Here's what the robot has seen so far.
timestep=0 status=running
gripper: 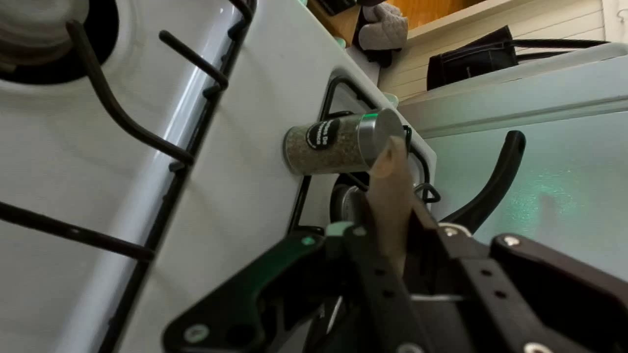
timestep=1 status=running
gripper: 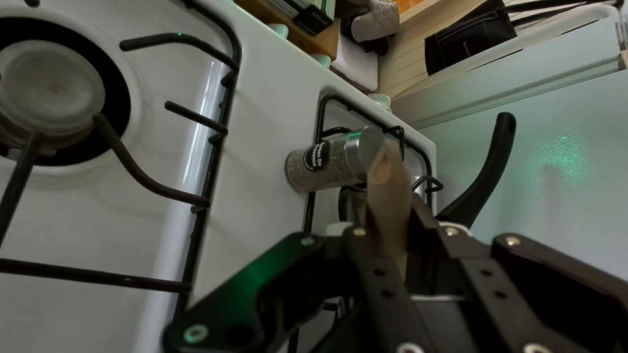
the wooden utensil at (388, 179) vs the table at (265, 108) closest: the wooden utensil
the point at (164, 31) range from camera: 292mm
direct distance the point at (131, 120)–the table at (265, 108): 113mm
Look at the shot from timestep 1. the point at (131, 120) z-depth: 270mm
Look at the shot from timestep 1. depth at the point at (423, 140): 531mm
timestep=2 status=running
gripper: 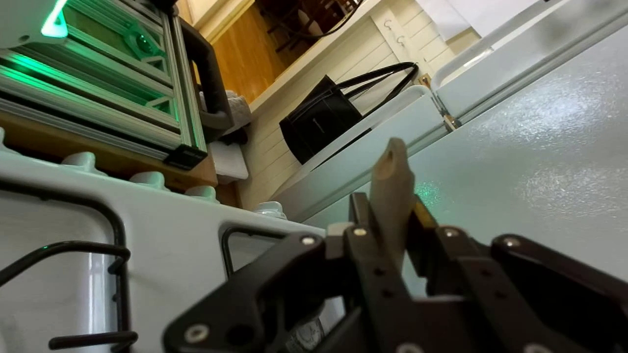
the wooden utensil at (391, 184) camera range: 144mm
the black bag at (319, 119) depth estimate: 1583mm
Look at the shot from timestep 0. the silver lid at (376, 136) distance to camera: 241mm
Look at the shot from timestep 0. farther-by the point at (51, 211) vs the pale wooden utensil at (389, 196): 50mm
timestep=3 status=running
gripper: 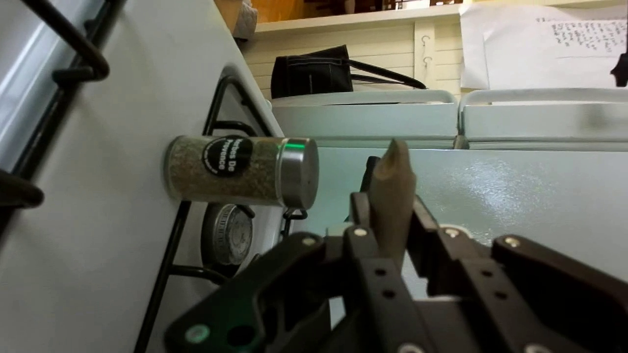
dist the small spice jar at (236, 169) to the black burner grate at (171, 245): 73mm
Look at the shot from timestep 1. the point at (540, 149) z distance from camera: 530mm
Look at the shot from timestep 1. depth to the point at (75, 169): 240mm
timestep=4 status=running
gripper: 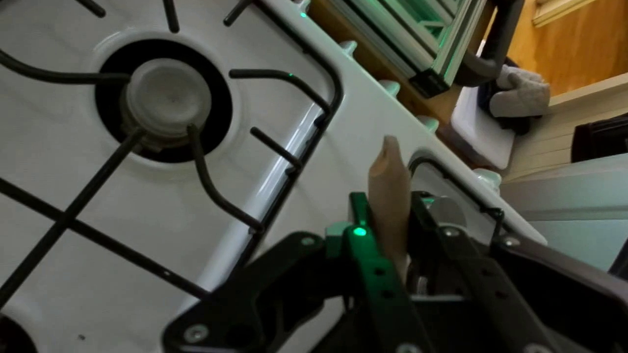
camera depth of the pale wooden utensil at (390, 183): 144mm
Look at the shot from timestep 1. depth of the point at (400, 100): 737mm
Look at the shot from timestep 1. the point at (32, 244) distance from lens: 219mm
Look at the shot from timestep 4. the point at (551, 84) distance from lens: 2228mm
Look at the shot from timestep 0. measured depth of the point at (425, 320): 88mm
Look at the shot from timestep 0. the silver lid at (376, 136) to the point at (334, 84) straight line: 135mm
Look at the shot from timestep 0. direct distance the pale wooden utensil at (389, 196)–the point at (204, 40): 202mm
